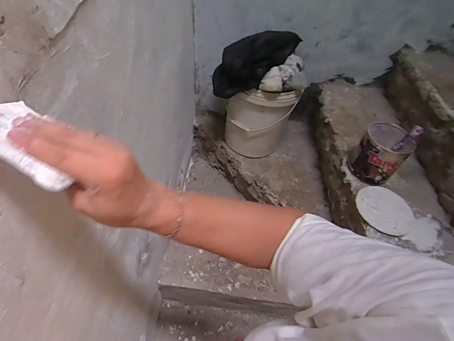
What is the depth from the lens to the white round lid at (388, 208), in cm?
86.2
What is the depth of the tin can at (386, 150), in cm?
94.0
